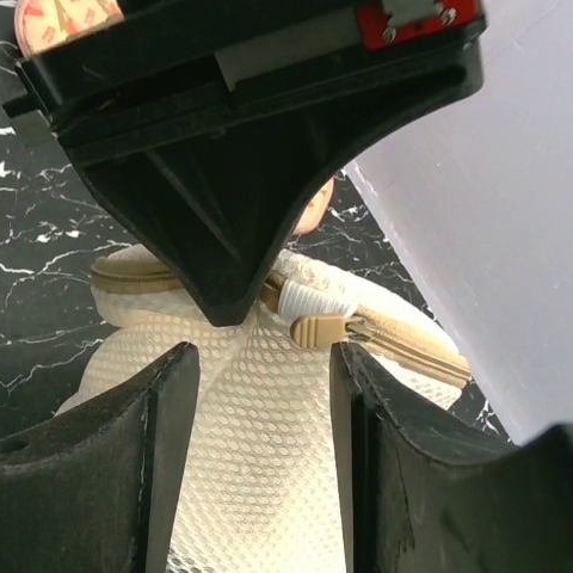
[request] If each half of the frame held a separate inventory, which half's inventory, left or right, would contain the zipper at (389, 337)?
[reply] right
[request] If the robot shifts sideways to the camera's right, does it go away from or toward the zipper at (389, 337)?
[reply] toward
